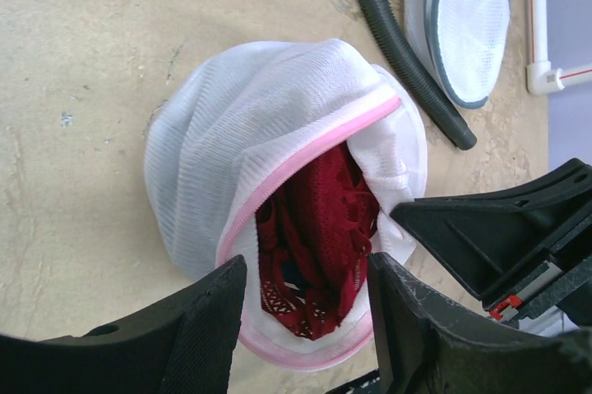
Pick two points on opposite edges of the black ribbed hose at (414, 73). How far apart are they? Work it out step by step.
Actual size ~ 2.6 cm
Endpoints: (402, 82), (424, 68)
Size in pixels = sqrt((424 - 402)**2 + (82 - 68)**2) = 26 px
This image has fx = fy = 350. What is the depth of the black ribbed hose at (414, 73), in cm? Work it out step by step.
Distance from the camera = focal length * actual size / size in pixels = 350 * 2.6 / 26 = 35.0 cm
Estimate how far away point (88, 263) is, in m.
0.20
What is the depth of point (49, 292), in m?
0.19
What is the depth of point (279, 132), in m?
0.16
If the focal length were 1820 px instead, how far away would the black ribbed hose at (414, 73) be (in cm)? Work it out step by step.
Distance from the camera = focal length * actual size / size in pixels = 1820 * 2.6 / 26 = 182.0 cm
